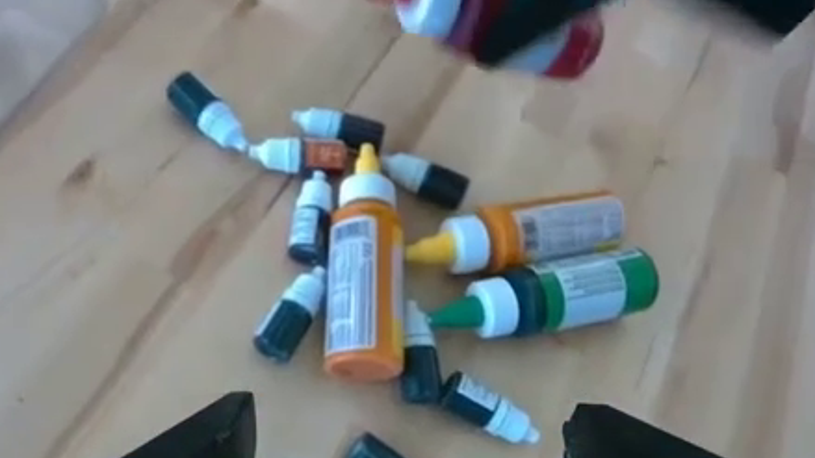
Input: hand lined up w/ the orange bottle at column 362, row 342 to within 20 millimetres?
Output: No
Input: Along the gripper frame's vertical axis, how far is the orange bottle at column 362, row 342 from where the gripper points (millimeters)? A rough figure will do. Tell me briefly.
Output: Move the gripper 38 millimetres down.
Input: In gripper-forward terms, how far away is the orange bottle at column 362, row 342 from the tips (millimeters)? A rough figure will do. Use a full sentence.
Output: Counting only the direction the gripper points, the orange bottle at column 362, row 342 is ahead of the jaw tips by 132 millimetres.
